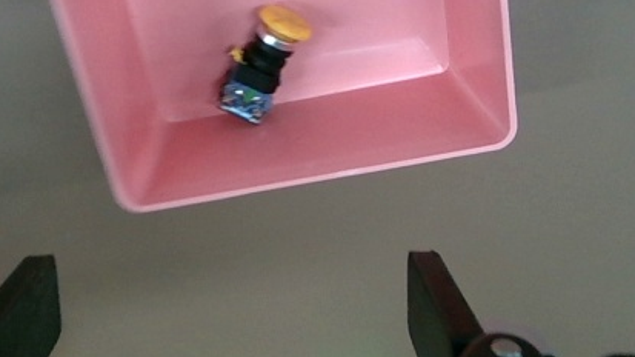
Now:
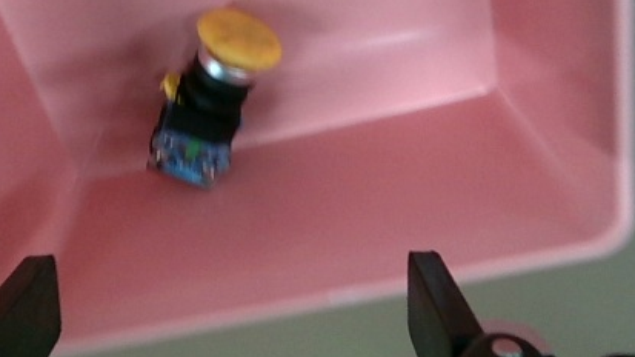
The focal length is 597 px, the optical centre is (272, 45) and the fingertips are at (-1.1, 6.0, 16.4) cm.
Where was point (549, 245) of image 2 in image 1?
[472, 148]
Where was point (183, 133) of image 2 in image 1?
[244, 84]
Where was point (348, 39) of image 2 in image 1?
[354, 33]
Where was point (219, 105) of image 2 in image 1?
[270, 65]
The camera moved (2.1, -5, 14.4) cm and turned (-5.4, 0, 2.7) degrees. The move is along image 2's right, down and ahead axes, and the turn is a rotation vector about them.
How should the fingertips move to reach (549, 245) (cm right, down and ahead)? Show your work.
Same point in image 1: (472, 148)
Lens distortion: small
With the camera's turn undone = (472, 148) rotated by (5.4, 0, -2.7) degrees = (473, 81)
Parallax in y = 81 - 245 = -164 px
Pixels from centre = 81 - 45 = 36 px
Depth = (focal length × move down - pixels from centre × move ahead) / parallax = (597 × (-5) - 36 × 14.4) / (-164) = (-2985 - 518.4) / (-164) = -3503.4 / (-164) = 21.4 cm
Right of the camera = (x - centre x) × depth / focal length = (549 - 272) × 21.4 / 597 = 9.9 cm
Down from the camera = (y - centre y) × depth / focal length = (245 - 45) × 21.4 / 597 = 7.2 cm
Offset = (right, down, depth) - fingertips = (9.9, 7.2, 21.4) - (-1.1, 6.0, 16.4) = (11.0, 1.2, 5.0) cm
Between the fingers? no
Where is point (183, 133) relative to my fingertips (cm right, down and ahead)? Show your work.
Same point in image 1: (244, 84)
Lens distortion: small
With the camera's turn undone = (244, 84) rotated by (5.4, 0, -2.7) degrees = (245, 29)
Parallax in y = 29 - 133 = -104 px
Pixels from centre = 29 - 45 = -16 px
Depth = (focal length × move down - pixels from centre × move ahead) / parallax = (597 × (-5) - (-16) × 14.4) / (-104) = (-2985 - (-230.4)) / (-104) = -2754.6 / (-104) = 26.5 cm
Right of the camera = (x - centre x) × depth / focal length = (183 - 272) × 26.5 / 597 = -4.0 cm
Down from the camera = (y - centre y) × depth / focal length = (133 - 45) × 26.5 / 597 = 3.9 cm
Offset = (right, down, depth) - fingertips = (-4.0, 3.9, 26.5) - (-1.1, 6.0, 16.4) = (-2.9, -2.1, 10.1) cm
Between the fingers? no
